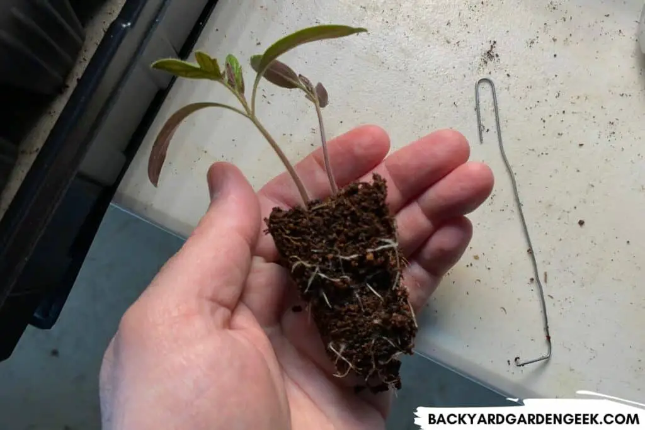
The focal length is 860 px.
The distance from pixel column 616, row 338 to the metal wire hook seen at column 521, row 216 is 7 centimetres.
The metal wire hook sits 39 centimetres from the camera.
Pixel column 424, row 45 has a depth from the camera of 41 centimetres.
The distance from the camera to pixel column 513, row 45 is 41 centimetres.
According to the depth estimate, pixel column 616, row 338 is 38 centimetres from the camera.
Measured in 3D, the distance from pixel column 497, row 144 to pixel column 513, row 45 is 5 centimetres.
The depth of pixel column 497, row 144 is 40 centimetres.
